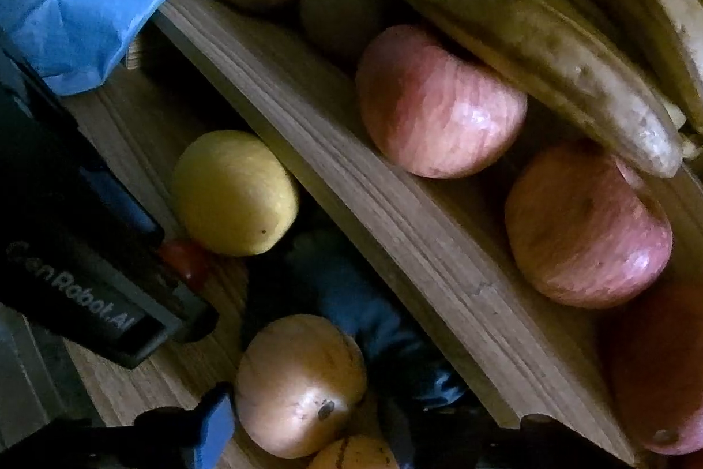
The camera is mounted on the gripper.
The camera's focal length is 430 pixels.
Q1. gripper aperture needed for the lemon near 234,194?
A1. 4.8 cm

